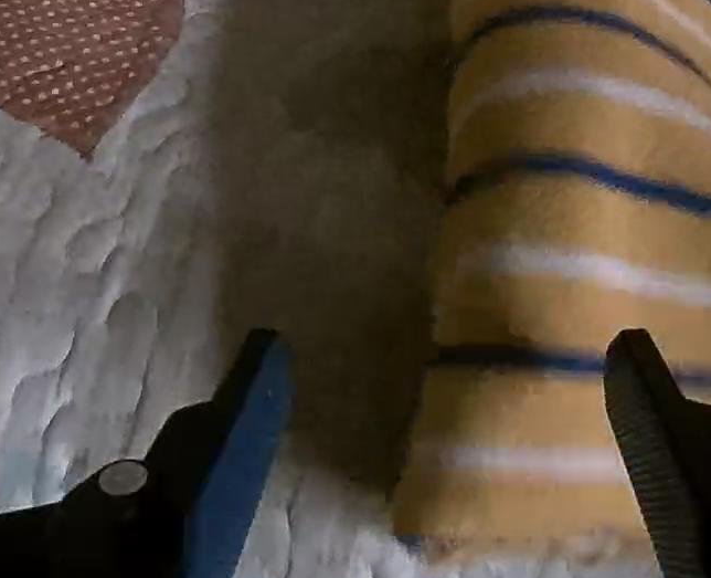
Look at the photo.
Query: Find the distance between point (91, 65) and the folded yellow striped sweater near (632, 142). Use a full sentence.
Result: The actual distance between point (91, 65) and the folded yellow striped sweater near (632, 142) is close to 0.171 metres.
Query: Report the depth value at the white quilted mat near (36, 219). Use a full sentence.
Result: The white quilted mat near (36, 219) has a depth from the camera of 0.183 metres.
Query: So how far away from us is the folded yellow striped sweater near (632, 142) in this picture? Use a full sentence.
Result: The range from the camera to the folded yellow striped sweater near (632, 142) is 0.142 metres.
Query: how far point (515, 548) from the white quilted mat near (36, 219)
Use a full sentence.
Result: The 3D distance between point (515, 548) and the white quilted mat near (36, 219) comes to 0.156 metres.
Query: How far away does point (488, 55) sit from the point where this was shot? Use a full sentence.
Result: Relative to the camera, point (488, 55) sits at a depth of 0.154 metres.
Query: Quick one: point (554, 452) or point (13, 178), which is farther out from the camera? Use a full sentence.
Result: Of point (13, 178) and point (554, 452), the one farther from the camera is point (13, 178).
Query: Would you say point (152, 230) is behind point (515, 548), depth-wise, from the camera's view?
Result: yes
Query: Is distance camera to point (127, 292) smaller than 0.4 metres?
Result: yes
